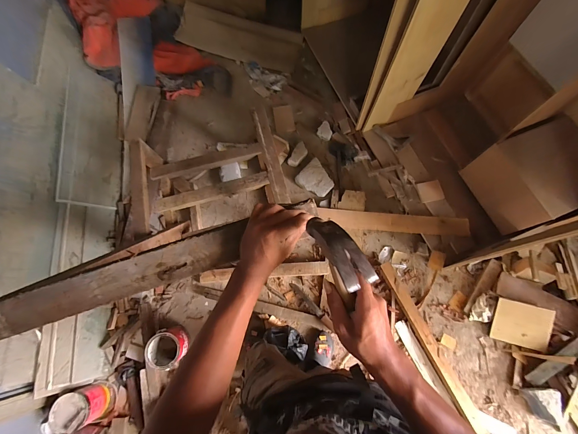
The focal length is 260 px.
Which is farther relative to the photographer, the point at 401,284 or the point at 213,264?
the point at 401,284

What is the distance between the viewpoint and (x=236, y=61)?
1.838 metres

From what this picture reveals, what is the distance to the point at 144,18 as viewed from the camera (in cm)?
176.0

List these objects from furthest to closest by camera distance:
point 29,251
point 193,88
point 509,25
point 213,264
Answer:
point 193,88 > point 509,25 > point 29,251 > point 213,264

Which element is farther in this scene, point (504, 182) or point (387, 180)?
point (387, 180)

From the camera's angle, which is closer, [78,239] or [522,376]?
[522,376]

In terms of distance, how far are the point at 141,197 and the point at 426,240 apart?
4.480ft

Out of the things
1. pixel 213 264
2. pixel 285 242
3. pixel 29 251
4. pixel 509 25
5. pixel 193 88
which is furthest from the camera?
pixel 193 88

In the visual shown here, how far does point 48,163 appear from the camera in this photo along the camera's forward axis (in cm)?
132.9

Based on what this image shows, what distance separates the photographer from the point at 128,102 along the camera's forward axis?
171.1 centimetres

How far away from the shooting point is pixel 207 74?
5.789 ft

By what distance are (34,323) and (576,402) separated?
1.944 m

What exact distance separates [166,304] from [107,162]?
92.2 cm

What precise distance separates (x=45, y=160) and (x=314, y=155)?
142.0 cm

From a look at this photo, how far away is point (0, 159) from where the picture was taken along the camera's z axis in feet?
3.802

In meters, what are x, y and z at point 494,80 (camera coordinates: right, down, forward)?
(1.157, -0.766, 1.478)

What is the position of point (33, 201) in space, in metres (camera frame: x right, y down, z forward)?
(-1.211, -0.071, 1.242)

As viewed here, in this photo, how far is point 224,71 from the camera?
1.813m

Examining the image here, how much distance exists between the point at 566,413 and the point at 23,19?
10.613 feet

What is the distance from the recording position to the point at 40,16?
4.856 ft

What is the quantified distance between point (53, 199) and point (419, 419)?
5.613 feet

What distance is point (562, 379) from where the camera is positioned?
3.855 feet

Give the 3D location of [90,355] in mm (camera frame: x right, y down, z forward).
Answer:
(-938, 653, 1239)
